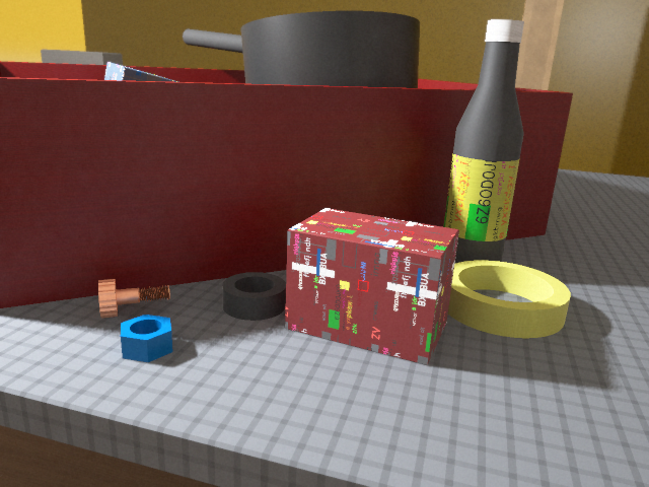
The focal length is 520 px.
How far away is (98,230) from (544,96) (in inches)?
18.71

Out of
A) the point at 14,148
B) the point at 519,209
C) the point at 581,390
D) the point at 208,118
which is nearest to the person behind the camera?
the point at 581,390

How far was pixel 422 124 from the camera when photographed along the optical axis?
20.41 inches

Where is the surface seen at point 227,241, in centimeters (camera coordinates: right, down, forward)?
(-8.7, -0.1, 46.8)

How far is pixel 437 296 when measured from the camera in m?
0.343

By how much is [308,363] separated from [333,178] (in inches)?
7.97

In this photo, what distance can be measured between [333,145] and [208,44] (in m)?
0.341

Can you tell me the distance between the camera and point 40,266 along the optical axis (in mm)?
406

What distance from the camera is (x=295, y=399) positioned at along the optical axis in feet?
1.030

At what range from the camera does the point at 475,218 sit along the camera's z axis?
0.482 m

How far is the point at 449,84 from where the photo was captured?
764 mm

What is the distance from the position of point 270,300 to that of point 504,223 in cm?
23.6

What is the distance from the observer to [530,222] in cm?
63.2

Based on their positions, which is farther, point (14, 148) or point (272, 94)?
point (272, 94)

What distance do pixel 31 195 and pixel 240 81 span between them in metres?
0.485

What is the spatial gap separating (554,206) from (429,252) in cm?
53.4

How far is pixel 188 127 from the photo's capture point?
42.1 cm

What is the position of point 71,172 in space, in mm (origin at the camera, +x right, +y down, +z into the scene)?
(-191, -53, 395)

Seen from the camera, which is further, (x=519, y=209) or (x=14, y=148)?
(x=519, y=209)

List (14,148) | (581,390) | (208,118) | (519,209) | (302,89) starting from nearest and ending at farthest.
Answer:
(581,390) → (14,148) → (208,118) → (302,89) → (519,209)

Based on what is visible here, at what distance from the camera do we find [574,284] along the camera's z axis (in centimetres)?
50.4

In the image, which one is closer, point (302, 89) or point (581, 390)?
point (581, 390)

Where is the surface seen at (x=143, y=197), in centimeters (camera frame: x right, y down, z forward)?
(-14.6, -3.7, 42.3)
